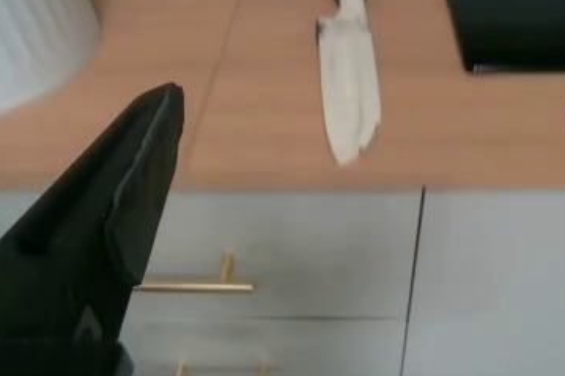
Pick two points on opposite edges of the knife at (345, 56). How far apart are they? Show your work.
Real span ≈ 4.0 cm
Edges: (320, 59), (373, 53)
Span in pixels = √((373 - 320)² + (59 - 53)²) = 53 px
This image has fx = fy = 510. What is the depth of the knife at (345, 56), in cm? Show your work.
Depth = focal length · real span / span in pixels = 510 · 4.0 / 53 = 38.5 cm
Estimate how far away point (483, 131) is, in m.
0.354
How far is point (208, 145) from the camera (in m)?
0.343
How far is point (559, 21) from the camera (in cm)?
44.2
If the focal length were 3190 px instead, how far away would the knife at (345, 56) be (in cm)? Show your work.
Depth = focal length · real span / span in pixels = 3190 · 4.0 / 53 = 240.8 cm
